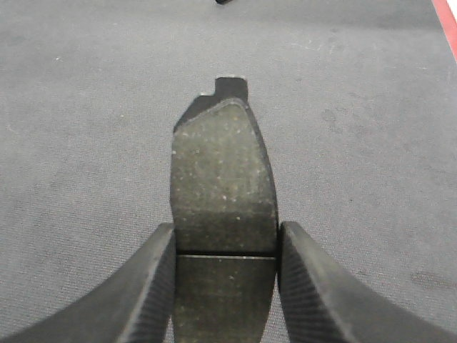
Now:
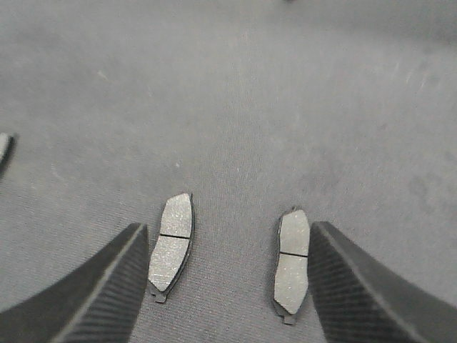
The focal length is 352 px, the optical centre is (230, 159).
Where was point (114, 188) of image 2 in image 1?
[64, 135]
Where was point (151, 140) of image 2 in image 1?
[99, 100]
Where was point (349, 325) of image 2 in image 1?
on the gripper
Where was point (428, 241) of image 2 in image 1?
[338, 151]
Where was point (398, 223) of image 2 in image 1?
[312, 141]
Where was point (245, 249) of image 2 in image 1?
hidden
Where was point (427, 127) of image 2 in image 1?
[335, 78]
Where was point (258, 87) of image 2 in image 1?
[195, 61]
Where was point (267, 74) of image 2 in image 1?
[202, 52]
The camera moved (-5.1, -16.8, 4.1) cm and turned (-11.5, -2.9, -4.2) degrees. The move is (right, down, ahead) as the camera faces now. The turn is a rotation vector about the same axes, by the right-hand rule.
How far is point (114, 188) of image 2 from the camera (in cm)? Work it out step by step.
Match in image 1: (64, 135)
Lens distortion: small
Without the rotation = (64, 135) rotated by (11.5, 2.9, 4.2) degrees = (84, 52)
Parallax in y = 52 - 188 = -136 px
Pixels from centre = 52 - 159 = -107 px
Depth = (focal length * move down - pixels from centre * move ahead) / parallax = (352 * (-16.8) - (-107) * 4.1) / (-136) = (-5913.6 - (-438.7)) / (-136) = -5474.9 / (-136) = 40.3 cm
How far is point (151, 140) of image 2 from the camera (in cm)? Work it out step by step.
Match in image 1: (99, 100)
Lens distortion: small
Without the rotation = (99, 100) rotated by (11.5, 2.9, 4.2) degrees = (119, 16)
Parallax in y = 16 - 140 = -124 px
Pixels from centre = 16 - 159 = -143 px
Depth = (focal length * move down - pixels from centre * move ahead) / parallax = (352 * (-16.8) - (-143) * 4.1) / (-124) = (-5913.6 - (-586.3)) / (-124) = -5327.3 / (-124) = 43.0 cm
